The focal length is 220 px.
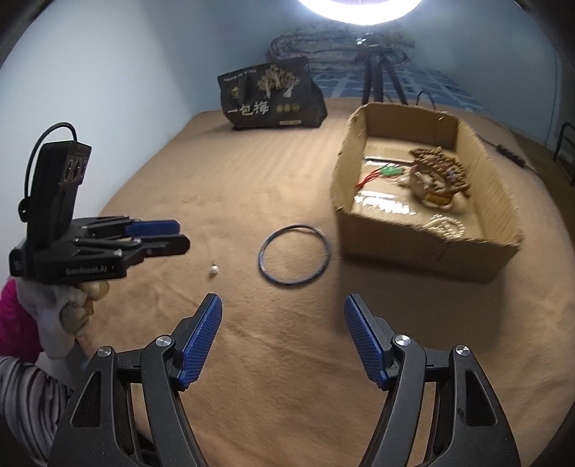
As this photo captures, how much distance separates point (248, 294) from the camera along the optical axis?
0.659 feet

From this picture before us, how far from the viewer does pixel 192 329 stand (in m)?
0.08

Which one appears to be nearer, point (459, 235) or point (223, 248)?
point (459, 235)

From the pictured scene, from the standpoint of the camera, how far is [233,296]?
202mm

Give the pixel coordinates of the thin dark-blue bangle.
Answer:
(293, 255)

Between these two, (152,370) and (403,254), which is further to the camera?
(403,254)

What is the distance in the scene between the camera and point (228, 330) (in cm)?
18.2

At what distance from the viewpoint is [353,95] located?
1.811 feet

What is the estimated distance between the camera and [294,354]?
157 mm

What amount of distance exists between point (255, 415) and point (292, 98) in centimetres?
48.1

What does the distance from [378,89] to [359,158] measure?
0.18m

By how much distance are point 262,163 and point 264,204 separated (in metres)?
0.11

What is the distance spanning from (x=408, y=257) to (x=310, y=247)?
0.10 m

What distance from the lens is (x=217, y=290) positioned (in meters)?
0.21

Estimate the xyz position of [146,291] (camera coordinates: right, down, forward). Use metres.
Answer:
(-0.172, 0.066, 0.234)

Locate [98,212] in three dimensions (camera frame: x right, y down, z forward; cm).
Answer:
(-49.4, -7.0, 43.5)

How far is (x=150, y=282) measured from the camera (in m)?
0.24

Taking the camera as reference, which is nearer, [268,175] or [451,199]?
[451,199]
